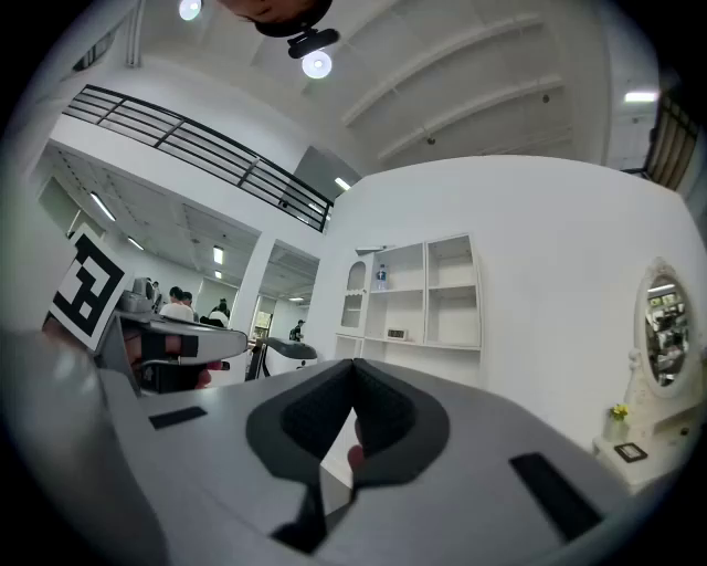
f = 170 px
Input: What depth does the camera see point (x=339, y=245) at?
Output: 2.29 m.
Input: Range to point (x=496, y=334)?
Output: 0.75 m.
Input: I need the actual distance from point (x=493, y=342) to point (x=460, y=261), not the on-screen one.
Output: 0.56 m.
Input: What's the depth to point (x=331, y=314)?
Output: 1.93 m.
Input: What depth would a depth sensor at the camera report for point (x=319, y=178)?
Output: 4.30 m.
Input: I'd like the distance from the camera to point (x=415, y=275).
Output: 1.23 m.
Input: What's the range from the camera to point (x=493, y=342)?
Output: 0.75 m.
